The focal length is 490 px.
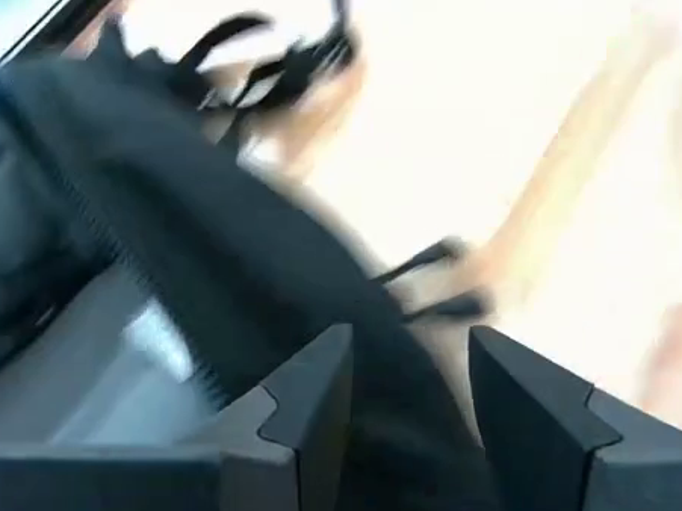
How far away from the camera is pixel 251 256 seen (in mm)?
181

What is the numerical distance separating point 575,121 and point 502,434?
0.654 ft

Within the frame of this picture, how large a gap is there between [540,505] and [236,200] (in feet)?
0.50

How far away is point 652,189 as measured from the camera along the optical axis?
0.688 ft

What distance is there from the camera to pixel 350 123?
10.69 inches

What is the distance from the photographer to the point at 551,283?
20.1cm

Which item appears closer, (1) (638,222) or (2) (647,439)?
(2) (647,439)

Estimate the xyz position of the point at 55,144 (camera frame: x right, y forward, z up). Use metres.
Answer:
(-0.112, 0.199, 0.044)

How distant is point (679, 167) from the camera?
21.1 cm

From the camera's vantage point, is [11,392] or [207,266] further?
[11,392]

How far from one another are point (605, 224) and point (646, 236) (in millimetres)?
17

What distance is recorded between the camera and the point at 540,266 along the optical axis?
0.674ft

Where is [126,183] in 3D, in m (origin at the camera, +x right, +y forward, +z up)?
(-0.081, 0.191, 0.027)

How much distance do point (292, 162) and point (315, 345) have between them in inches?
7.55

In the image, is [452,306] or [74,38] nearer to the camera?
[452,306]

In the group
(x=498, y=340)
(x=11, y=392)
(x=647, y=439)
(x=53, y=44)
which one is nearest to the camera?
(x=647, y=439)

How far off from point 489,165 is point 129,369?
0.650 ft

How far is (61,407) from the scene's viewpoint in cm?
23.5

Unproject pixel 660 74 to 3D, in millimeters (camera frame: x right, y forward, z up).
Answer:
(160, 236, 91)

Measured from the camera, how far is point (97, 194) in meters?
0.19

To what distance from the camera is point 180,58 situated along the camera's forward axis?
1.129 feet

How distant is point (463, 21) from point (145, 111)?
18.3 cm

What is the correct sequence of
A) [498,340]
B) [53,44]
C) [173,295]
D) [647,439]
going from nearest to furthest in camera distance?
[647,439] → [498,340] → [173,295] → [53,44]
